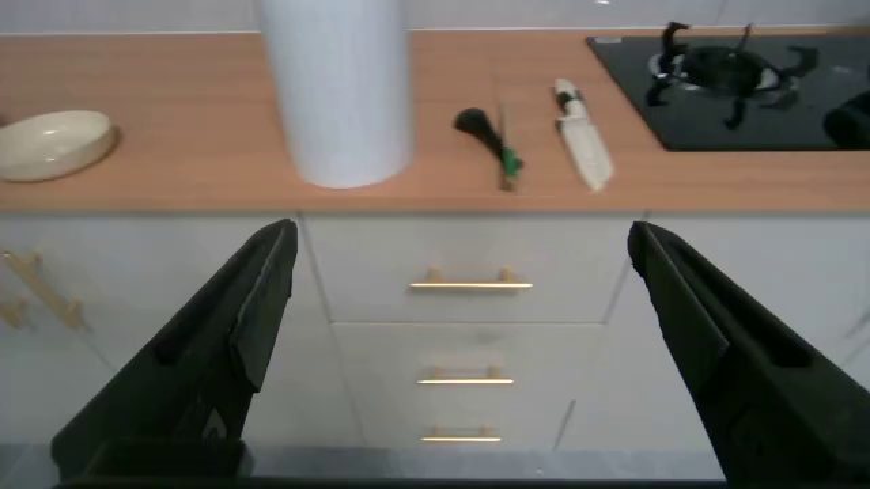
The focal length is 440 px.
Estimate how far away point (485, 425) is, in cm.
83.6
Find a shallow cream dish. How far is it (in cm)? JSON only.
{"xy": [48, 143], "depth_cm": 53.7}
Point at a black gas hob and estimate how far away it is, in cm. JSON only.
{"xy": [741, 82], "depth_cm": 62.4}
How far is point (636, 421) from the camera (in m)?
0.808
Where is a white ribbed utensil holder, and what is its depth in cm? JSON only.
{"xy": [335, 87], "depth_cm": 38.4}
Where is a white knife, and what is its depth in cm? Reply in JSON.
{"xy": [583, 132], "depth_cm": 51.8}
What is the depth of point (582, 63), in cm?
70.4
